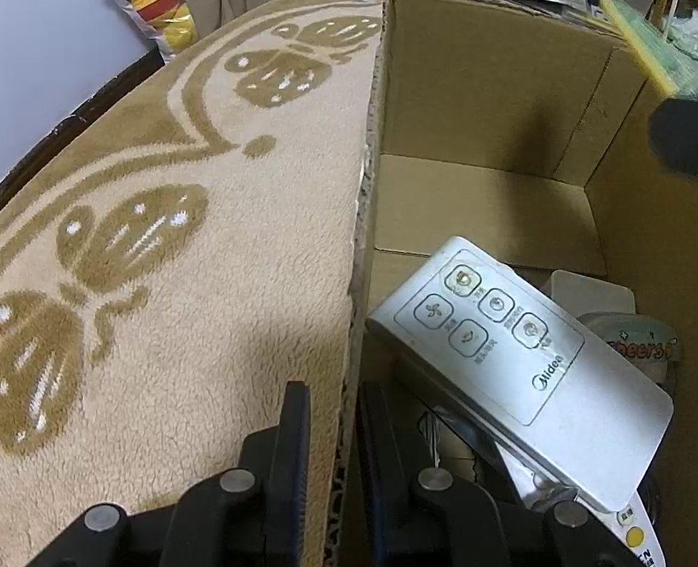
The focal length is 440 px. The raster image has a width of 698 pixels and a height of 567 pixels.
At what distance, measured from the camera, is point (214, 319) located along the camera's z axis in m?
0.22

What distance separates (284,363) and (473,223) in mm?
122

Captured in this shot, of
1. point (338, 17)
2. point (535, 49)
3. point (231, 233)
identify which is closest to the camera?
point (535, 49)

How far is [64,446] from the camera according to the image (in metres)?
0.18

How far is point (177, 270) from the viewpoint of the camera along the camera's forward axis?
23.4 cm

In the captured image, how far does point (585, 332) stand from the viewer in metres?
0.14

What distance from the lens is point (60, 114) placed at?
34.60 inches

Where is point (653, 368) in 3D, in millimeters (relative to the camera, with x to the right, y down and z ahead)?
(124, 34, 146)

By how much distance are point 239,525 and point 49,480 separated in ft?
0.56

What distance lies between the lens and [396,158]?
9.84 inches

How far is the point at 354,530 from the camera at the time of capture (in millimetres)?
153

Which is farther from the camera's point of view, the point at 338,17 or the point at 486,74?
the point at 338,17

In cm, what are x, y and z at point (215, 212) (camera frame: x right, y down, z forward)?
(-8.0, -4.3, 25.6)

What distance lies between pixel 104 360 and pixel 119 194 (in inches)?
4.94

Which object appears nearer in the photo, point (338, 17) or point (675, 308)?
point (675, 308)

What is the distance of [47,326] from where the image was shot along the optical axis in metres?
0.22

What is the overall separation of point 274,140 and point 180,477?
0.22m
